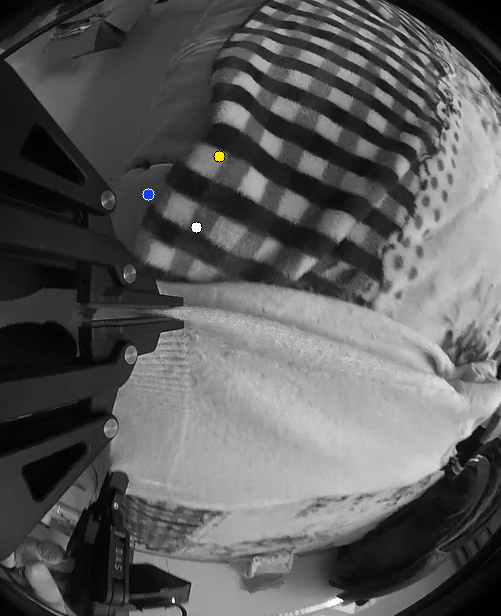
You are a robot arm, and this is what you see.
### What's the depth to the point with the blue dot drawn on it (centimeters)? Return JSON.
{"value_cm": 14.4}

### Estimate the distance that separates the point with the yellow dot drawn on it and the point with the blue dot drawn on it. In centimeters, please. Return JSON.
{"value_cm": 6.2}

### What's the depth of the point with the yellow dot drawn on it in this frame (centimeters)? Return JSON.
{"value_cm": 11.2}

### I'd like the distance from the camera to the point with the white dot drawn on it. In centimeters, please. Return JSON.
{"value_cm": 13.0}

